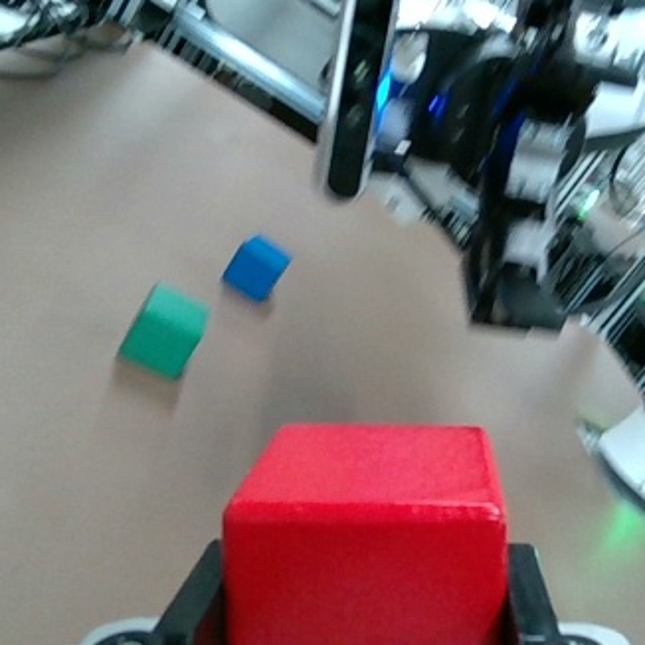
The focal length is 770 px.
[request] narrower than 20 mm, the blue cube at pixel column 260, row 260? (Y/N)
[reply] N.
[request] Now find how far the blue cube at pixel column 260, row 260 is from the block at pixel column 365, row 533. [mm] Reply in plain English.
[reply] roughly 742 mm
